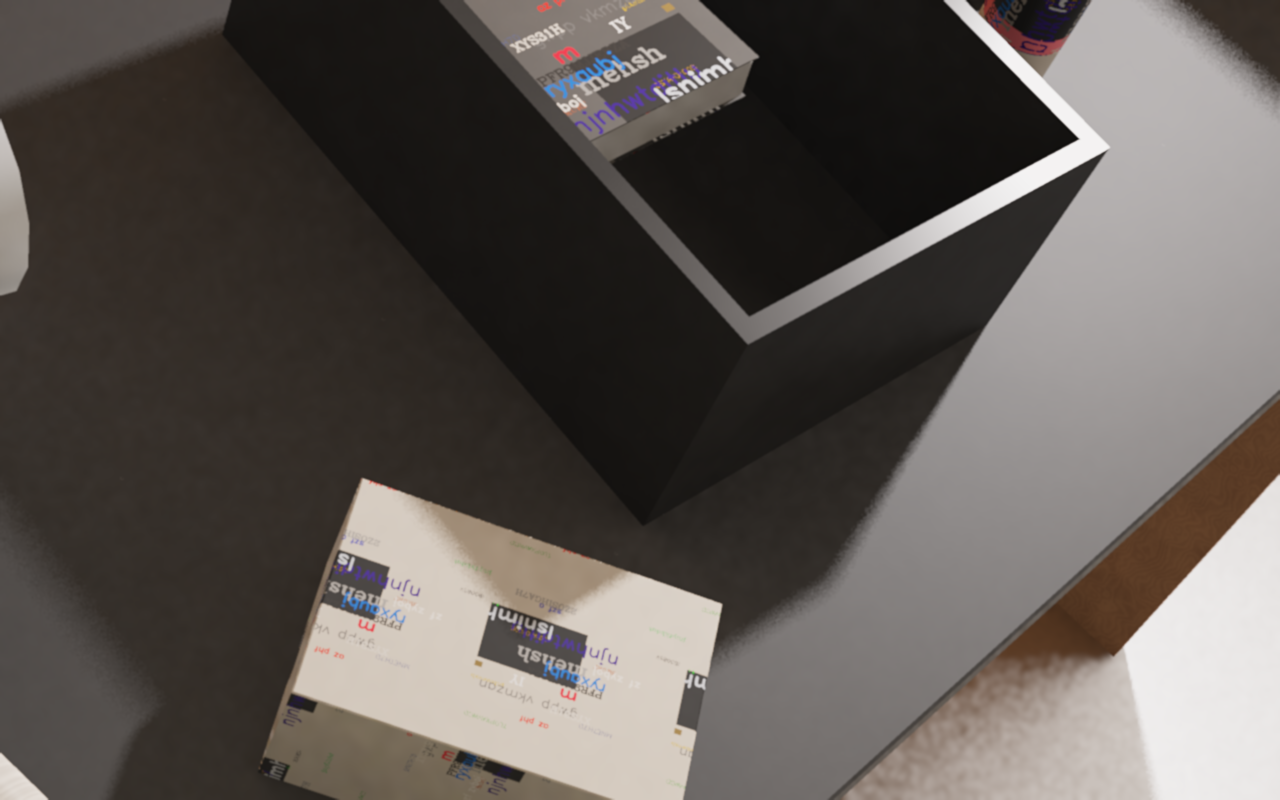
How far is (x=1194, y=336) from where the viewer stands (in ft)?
5.331

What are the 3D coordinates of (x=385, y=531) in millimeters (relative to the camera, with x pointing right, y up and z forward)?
(-125, -65, 1241)

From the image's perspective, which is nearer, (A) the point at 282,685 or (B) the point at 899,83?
(A) the point at 282,685

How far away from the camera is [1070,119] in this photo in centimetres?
144.6

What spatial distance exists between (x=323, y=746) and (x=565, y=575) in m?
0.148

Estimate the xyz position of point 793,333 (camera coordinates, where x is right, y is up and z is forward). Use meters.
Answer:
(0.079, 0.034, 1.306)

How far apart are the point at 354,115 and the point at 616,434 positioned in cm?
24.4

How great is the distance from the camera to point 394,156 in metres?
1.430

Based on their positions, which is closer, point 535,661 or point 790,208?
point 535,661

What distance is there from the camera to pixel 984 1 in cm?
175.6

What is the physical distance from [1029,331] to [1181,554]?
34.29 inches

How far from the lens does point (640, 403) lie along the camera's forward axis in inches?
53.27

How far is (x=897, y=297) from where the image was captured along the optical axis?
1386 mm

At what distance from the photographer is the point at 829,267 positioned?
1.554 m

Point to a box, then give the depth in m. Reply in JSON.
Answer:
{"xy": [487, 668], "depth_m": 1.214}

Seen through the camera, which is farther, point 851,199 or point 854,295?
point 851,199

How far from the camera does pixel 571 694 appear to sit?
1.220 m

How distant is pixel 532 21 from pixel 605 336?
0.192 meters
